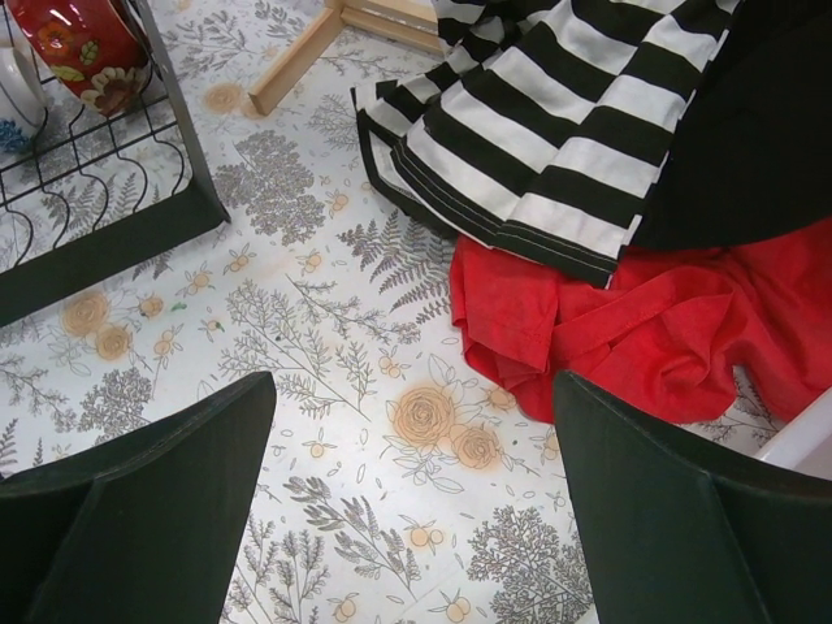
Ignoring sideways offset, the striped fabric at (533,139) is ahead of the fingertips along the gripper's axis by 21.6 centimetres.
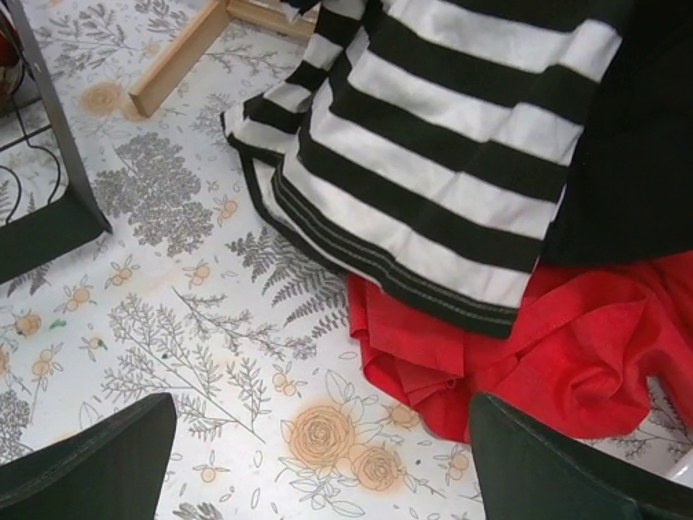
Ignoring sideways offset, the striped fabric at (389,141) is ahead of the fingertips along the gripper's axis by 18.3 centimetres.
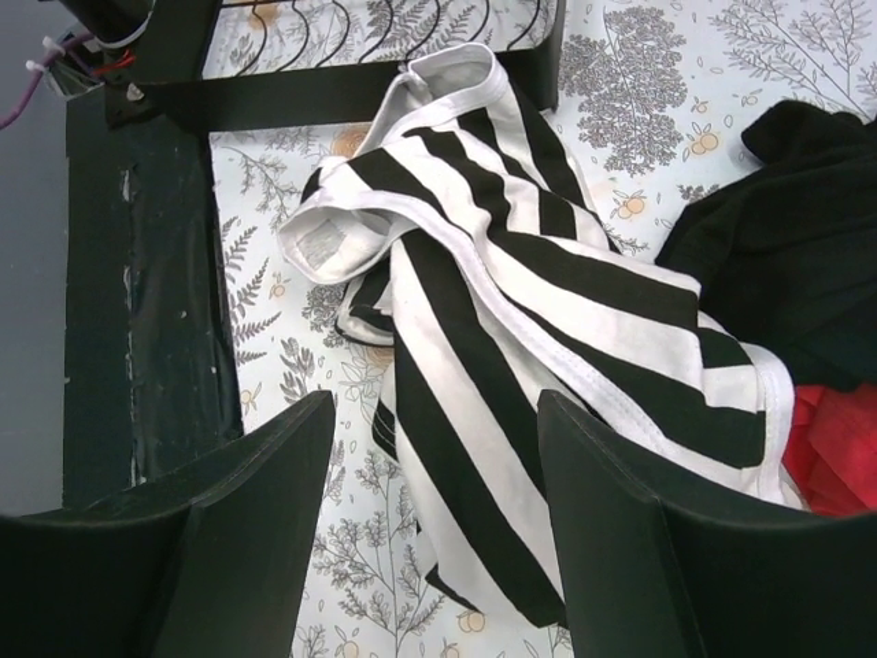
Ignoring sideways offset, the striped fabric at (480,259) is ahead of the fingertips along the gripper's axis by 9.7 centimetres.
